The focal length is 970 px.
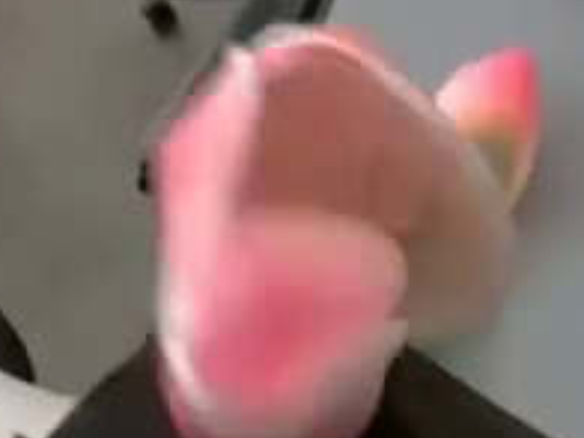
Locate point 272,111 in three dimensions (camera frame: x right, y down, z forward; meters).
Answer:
(-0.002, -0.010, 0.088)

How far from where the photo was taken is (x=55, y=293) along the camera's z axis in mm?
1507

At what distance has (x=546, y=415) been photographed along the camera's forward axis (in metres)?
0.23

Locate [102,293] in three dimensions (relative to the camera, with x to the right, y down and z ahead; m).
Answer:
(-0.296, 0.115, 1.472)

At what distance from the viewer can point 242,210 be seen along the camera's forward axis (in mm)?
85

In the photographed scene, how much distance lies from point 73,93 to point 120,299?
1.700ft

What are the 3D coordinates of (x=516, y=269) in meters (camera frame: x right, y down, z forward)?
(0.057, 0.013, 0.261)

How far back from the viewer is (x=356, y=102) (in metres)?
0.09

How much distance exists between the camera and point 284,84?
0.295 feet

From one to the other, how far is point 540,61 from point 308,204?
226mm

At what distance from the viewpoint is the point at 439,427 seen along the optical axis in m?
0.08

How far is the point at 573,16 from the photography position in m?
0.30

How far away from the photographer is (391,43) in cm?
32.4

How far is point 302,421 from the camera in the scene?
0.08m
